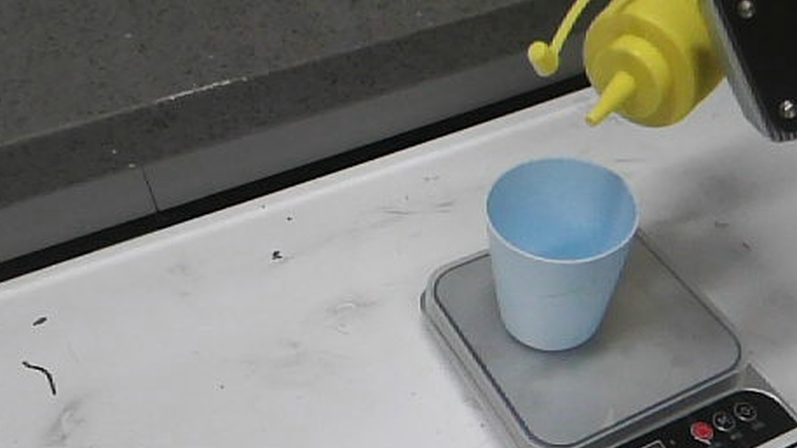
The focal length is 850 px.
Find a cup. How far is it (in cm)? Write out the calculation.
Location: (560, 215)
Opposite edges: (562, 159), (562, 349)
Size in the image = 349 - 159 = 190 px
True size ≈ 9.9 cm
Distance from the camera = focal length · true size / size in the image = 850 · 9.9 / 190 = 44.3 cm
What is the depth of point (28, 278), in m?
0.549
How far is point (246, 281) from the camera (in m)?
0.548
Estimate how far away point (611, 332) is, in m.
0.473
